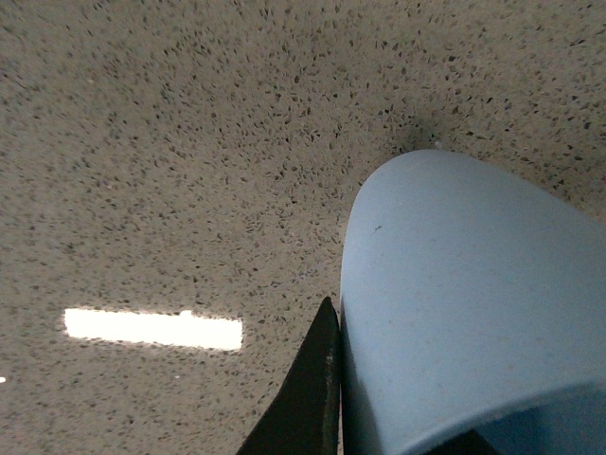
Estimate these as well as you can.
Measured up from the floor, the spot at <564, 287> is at 12.3 cm.
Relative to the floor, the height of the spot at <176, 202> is 0.0 cm.
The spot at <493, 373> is 13.1 cm above the floor.
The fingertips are 8.2 cm off the floor.
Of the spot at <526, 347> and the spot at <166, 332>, the spot at <526, 347> is higher.
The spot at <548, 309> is 12.5 cm above the floor.
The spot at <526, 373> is 13.3 cm above the floor.
